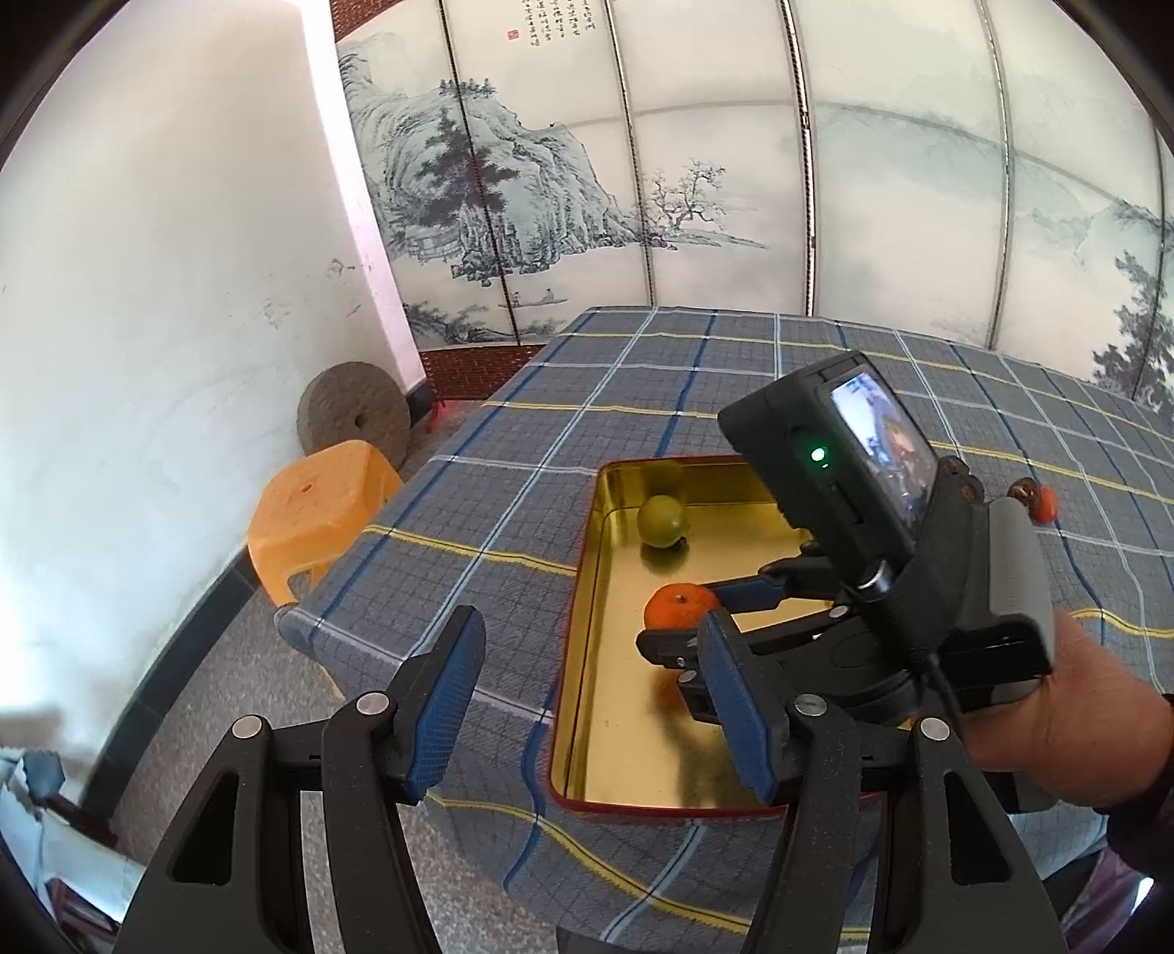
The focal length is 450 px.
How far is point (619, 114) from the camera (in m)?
0.89
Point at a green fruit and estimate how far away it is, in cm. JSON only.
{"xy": [662, 521], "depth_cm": 30.8}
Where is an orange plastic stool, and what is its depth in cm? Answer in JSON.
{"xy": [312, 511], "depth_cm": 72.2}
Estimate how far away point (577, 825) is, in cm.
23.1
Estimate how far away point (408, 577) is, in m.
0.34
